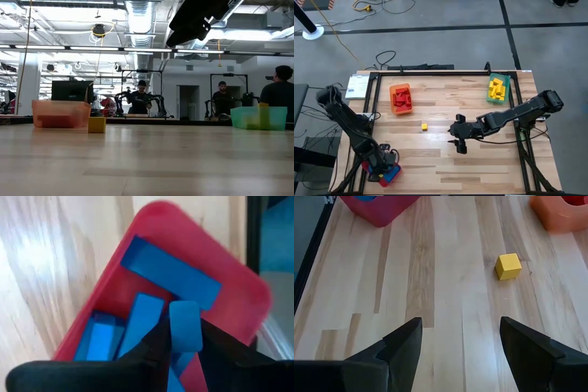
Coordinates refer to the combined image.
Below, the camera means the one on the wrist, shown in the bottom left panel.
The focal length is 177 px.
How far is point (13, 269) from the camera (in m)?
0.139
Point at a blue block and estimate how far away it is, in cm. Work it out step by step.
Location: (185, 326)
Endpoints: (183, 301), (187, 352)
Size in the image = sqrt((187 - 183)**2 + (352 - 301)**2) = 51 px
Actual size ~ 2.4 cm
Distance = focal length * actual size / size in the image = 177 * 2.4 / 51 = 8.3 cm
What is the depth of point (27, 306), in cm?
14.8
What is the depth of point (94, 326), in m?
0.118
